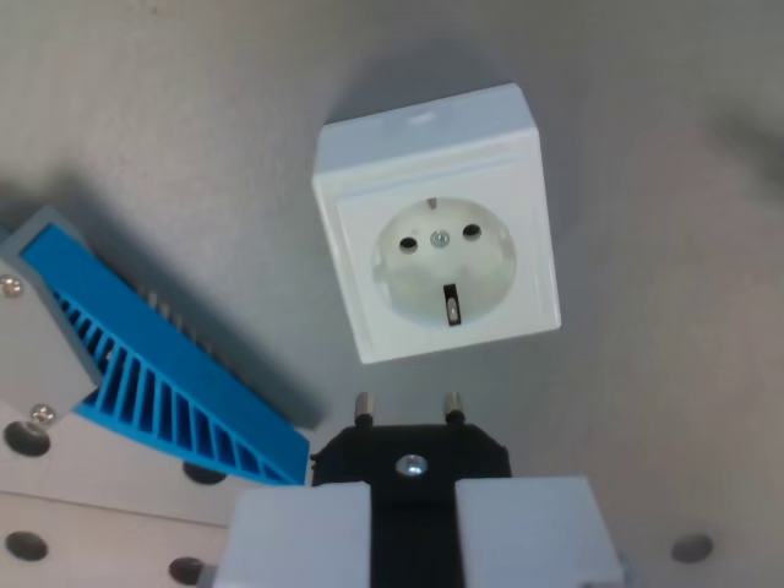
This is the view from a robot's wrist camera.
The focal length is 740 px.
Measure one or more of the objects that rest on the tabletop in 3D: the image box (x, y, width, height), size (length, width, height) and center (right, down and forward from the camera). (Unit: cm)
1. white power socket: [314, 85, 246, 278]; [6.2, 5.9, 5.1]; [1.3, -2.3, 22.6] cm

